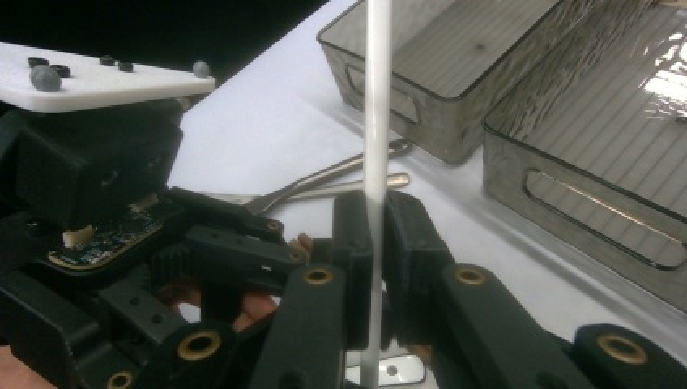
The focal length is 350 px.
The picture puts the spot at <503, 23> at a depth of 35.8 cm.
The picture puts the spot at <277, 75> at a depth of 42.4 cm.
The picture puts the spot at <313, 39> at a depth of 44.3 cm.
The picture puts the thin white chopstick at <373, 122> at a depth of 8.6 cm.
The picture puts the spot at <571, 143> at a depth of 26.8 cm.
